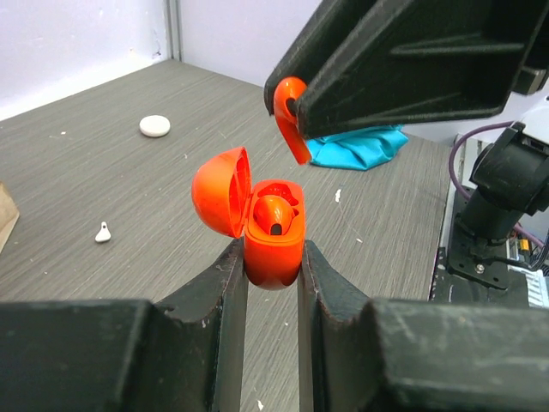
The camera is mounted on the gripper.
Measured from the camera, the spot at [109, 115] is 60 centimeters away.
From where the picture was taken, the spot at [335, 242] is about 43 centimeters away.
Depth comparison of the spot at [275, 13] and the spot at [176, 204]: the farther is the spot at [275, 13].
